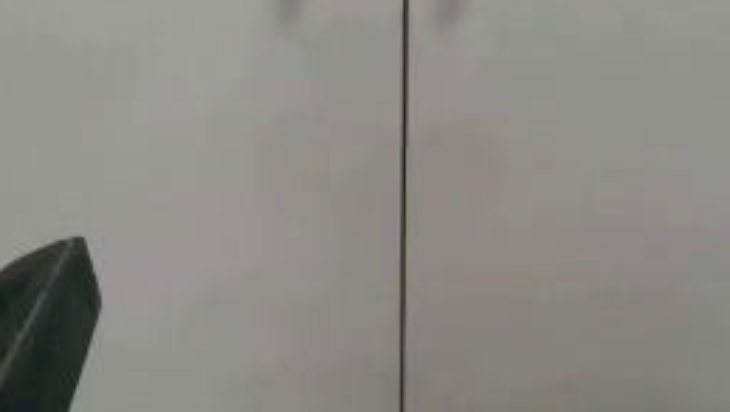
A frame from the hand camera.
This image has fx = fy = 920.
| the spot at column 706, row 227 distance from lens | 20.0 in |
| the spot at column 365, row 119/the spot at column 443, row 393 closer to camera | the spot at column 365, row 119 |
| the spot at column 458, row 55 z distance from camera | 17.9 in |
| the spot at column 446, row 139 vs the spot at column 398, row 342 closest | the spot at column 446, row 139 |
| depth at the spot at column 460, row 165 | 19.4 in |
| distance from the spot at column 398, row 342 to the spot at column 460, row 165 | 5.5 in |
